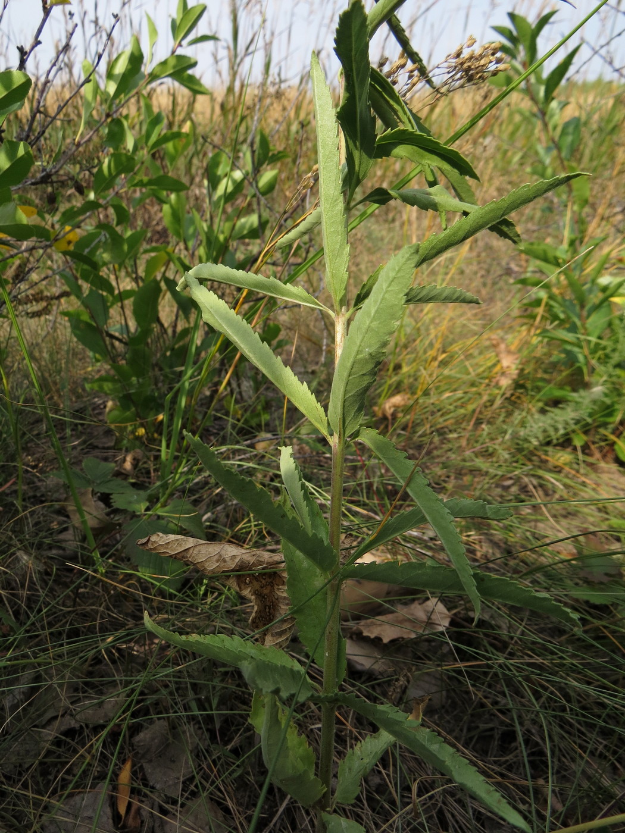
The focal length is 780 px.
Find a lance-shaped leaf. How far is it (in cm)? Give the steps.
Location: (330, 185)
Opposite edges: (312, 52), (340, 307)
Size in pixels = sqrt((340 - 312)^2 + (307 - 52)^2) = 257 px
Real size: about 8.3 cm
Distance = focal length * real size / size in pixels = 780 * 8.3 / 257 = 25.2 cm
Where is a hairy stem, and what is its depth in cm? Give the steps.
Location: (331, 588)
Opposite edges: (323, 805), (344, 313)
Size in pixels = sqrt((344 - 323)^2 + (805 - 313)^2) = 492 px
Real size: about 17.1 cm
Distance = focal length * real size / size in pixels = 780 * 17.1 / 492 = 27.1 cm
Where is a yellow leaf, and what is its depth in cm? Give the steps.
Location: (123, 788)
Opposite edges: (122, 820), (128, 758)
Size in pixels = sqrt((128 - 122)^2 + (820 - 758)^2) = 62 px
Real size: about 2.6 cm
Distance = focal length * real size / size in pixels = 780 * 2.6 / 62 = 32.7 cm
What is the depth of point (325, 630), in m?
0.271
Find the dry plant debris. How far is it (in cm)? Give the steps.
Location: (237, 576)
Opposite edges: (155, 532), (293, 620)
Size in pixels = sqrt((293 - 155)^2 + (620 - 532)^2) = 164 px
Real size: about 7.0 cm
Distance = focal length * real size / size in pixels = 780 * 7.0 / 164 = 33.3 cm
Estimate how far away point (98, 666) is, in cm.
35.9
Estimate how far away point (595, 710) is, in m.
0.352
